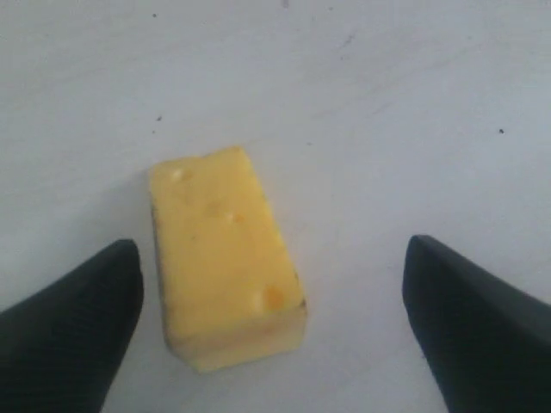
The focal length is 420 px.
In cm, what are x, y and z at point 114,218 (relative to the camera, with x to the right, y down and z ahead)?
(-5.4, 1.0, 14.5)

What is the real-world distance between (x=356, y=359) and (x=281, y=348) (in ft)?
0.086

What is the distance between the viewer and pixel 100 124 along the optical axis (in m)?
0.152

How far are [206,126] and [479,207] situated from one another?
102 mm

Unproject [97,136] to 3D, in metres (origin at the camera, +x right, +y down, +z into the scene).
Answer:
(-0.062, -0.018, 0.151)

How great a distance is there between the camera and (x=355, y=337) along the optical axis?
0.140m

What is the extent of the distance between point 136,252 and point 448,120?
119 mm

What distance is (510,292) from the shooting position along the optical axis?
0.090m

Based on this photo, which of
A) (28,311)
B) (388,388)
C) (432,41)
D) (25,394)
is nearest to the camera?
(25,394)

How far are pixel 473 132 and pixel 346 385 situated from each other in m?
0.100

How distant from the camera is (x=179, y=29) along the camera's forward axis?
161 millimetres

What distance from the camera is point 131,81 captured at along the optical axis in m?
0.156

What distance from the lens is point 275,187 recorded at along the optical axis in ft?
0.492

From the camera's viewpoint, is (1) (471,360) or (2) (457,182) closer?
(1) (471,360)

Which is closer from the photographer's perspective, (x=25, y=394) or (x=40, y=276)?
(x=25, y=394)

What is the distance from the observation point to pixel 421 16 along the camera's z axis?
16.7 cm

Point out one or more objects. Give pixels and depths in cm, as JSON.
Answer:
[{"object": "sponge", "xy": [225, 258], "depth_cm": 10.4}]

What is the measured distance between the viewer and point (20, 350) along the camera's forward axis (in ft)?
0.217
